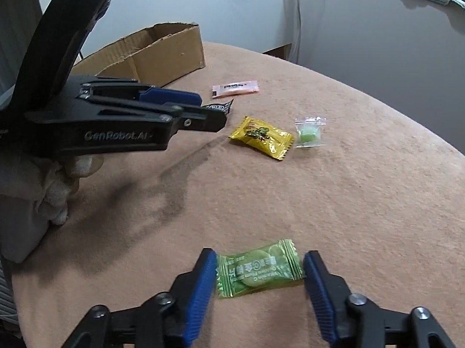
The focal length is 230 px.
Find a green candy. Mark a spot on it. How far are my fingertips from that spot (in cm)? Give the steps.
Where the fingertips would meet: at (259, 261), depth: about 12.9 cm
Green candy: at (259, 273), depth: about 11.8 cm
Ahead = object depth - fingertip depth = 11.8 - 12.9 = -1.1 cm
Right of the fingertips: about 0.0 cm
Down from the fingertips: about 0.4 cm
Straight-line distance = sqrt(ahead^2 + right^2 + down^2) = sqrt((-1.1)^2 + 0.0^2 + 0.4^2) = 1.2 cm
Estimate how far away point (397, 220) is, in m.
0.132
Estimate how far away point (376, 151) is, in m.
0.167
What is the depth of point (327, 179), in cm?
15.4
